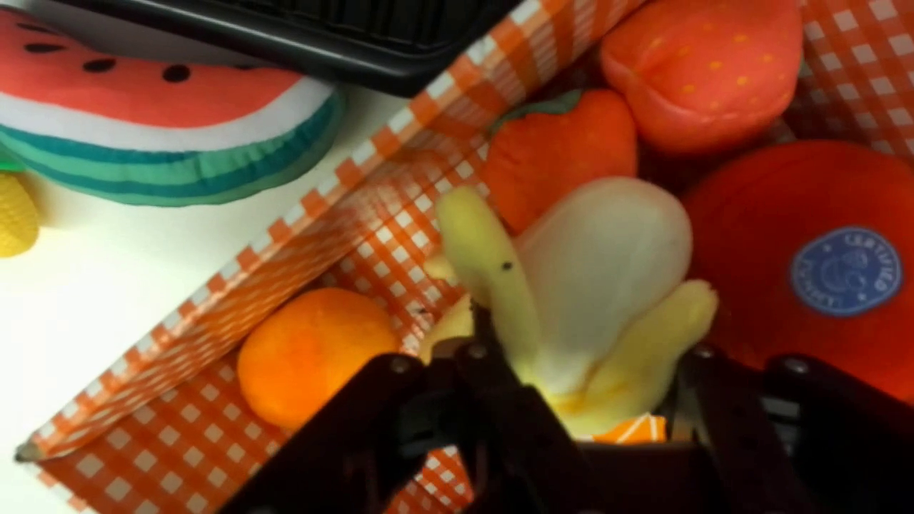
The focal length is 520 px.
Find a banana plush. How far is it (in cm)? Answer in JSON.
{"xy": [595, 322], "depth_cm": 13.3}
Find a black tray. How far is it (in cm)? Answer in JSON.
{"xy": [373, 43], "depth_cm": 18.7}
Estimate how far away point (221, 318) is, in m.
0.141
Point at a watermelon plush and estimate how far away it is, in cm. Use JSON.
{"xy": [147, 133], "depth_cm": 16.0}
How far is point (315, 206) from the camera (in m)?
0.114
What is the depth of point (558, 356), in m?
0.133
